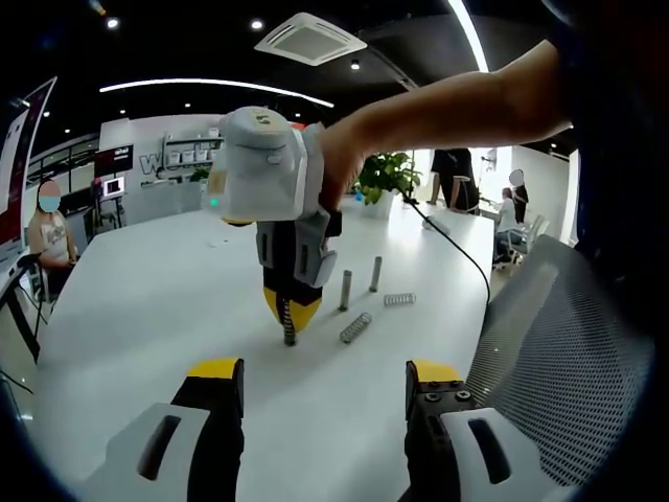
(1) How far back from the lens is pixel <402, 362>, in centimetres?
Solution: About 22 centimetres.
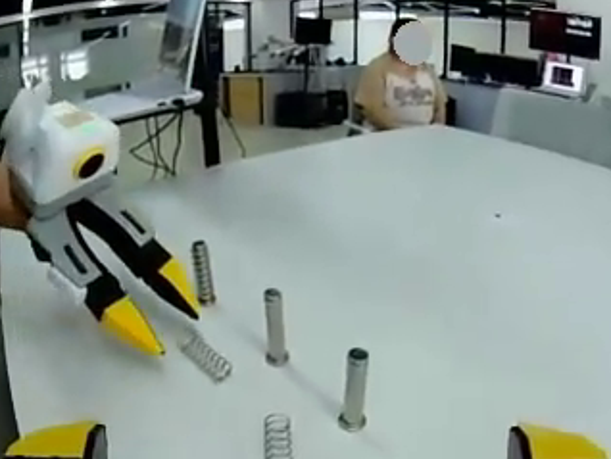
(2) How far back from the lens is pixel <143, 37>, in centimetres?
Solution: About 482 centimetres.
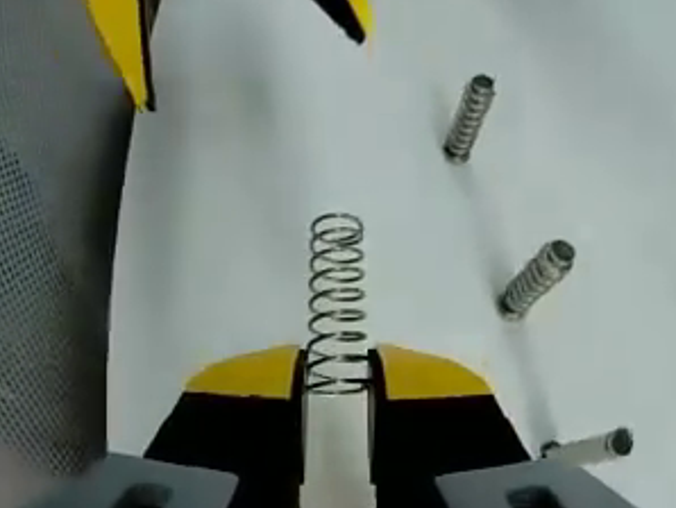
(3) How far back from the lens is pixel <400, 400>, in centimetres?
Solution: About 9 centimetres.
